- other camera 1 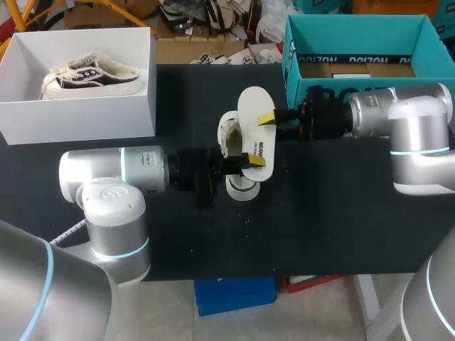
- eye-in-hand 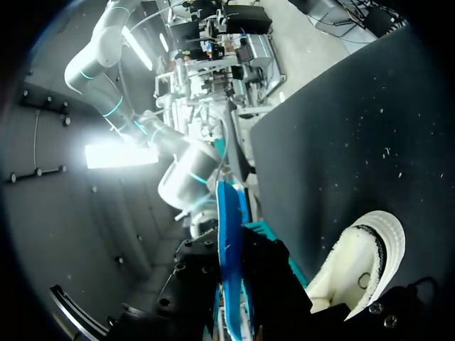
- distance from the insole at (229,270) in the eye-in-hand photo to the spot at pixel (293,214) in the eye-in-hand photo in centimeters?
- 29.5cm
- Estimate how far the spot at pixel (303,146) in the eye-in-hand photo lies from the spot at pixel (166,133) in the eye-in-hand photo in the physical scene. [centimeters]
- 34.2cm
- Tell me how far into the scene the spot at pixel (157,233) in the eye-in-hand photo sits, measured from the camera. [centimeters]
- 365.7cm
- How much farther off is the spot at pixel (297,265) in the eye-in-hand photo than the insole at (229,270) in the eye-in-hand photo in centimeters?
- 24.2cm
